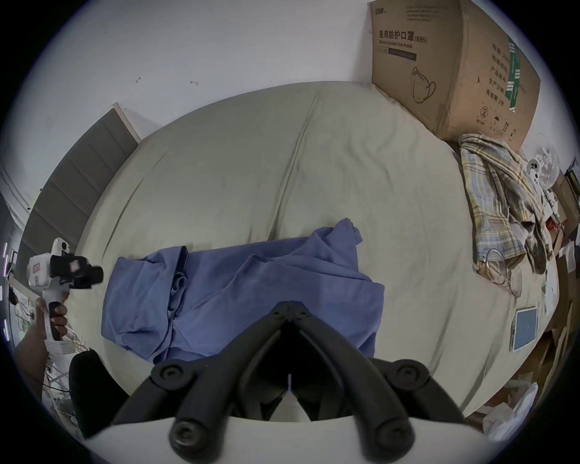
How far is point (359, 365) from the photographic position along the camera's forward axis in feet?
0.156

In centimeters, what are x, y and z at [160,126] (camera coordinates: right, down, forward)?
(-83.9, -68.4, 75.9)

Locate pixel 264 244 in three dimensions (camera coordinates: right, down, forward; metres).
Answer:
(-0.032, 0.015, 0.217)

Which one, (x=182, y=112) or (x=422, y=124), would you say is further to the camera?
(x=182, y=112)

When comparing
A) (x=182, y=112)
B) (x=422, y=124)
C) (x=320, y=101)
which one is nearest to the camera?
(x=422, y=124)

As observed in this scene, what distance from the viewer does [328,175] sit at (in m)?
0.269

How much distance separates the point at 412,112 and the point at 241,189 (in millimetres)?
607

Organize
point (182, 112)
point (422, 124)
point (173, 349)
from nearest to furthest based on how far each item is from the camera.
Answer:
point (173, 349), point (422, 124), point (182, 112)

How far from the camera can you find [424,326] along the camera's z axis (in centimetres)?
13.9

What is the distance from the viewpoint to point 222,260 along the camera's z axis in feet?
0.693

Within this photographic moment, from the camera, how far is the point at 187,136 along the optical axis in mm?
490

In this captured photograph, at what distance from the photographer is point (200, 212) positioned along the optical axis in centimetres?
27.5

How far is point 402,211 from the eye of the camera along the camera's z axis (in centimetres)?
21.7

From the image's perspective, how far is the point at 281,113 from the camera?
0.433 meters

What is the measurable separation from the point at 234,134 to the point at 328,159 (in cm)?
28.3

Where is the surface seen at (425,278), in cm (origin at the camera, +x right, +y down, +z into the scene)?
(17.0, 5.8, 16.6)

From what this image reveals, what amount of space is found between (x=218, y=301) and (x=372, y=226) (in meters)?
0.213

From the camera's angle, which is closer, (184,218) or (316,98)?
(184,218)

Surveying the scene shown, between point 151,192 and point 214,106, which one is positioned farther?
point 214,106

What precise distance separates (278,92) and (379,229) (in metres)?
0.711

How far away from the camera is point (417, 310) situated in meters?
0.151

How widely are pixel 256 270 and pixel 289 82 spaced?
3.042 ft

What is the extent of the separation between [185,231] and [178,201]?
0.300 ft
